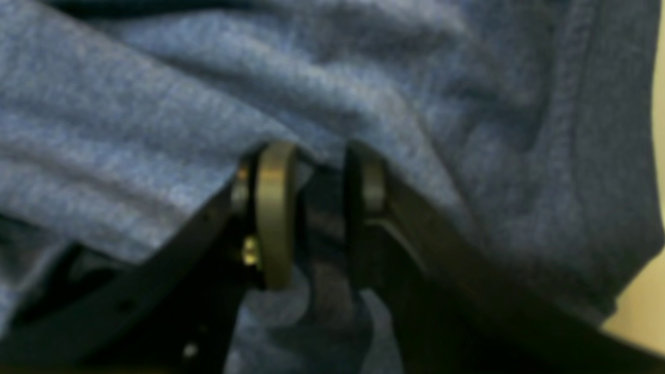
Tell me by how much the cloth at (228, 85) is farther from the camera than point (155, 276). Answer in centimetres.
5.0 centimetres
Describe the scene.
A crumpled piece of blue-grey fabric fills most of the view, with folds and a stitched seam or hem near the right side. Two dark, blurry gripper fingers reach in from the bottom toward the fabric. A pale yellowish surface shows along the right edge.
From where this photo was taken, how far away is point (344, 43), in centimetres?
11.1 centimetres
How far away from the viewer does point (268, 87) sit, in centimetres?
10.9 centimetres
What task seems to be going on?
Grasping or handling fabric
